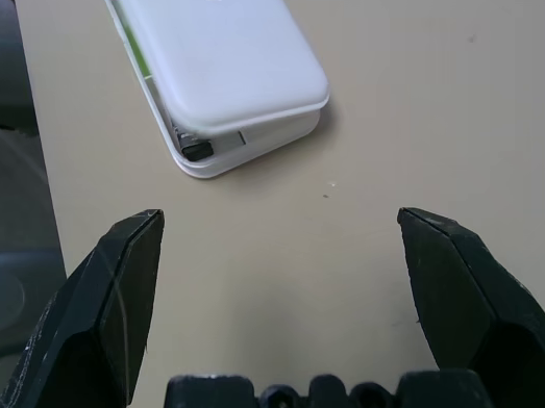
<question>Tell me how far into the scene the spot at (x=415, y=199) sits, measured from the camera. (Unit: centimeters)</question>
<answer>Approximately 22.5 centimeters.</answer>
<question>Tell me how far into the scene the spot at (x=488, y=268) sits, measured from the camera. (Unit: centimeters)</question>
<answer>Approximately 8.9 centimeters.</answer>
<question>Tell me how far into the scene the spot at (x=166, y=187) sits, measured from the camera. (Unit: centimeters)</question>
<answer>Approximately 22.4 centimeters.</answer>
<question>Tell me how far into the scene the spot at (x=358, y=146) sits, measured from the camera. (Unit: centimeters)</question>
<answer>Approximately 23.1 centimeters.</answer>
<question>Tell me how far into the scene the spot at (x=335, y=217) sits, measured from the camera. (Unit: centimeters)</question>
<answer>Approximately 22.2 centimeters.</answer>
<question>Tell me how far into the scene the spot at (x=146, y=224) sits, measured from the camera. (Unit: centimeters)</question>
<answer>Approximately 10.7 centimeters.</answer>
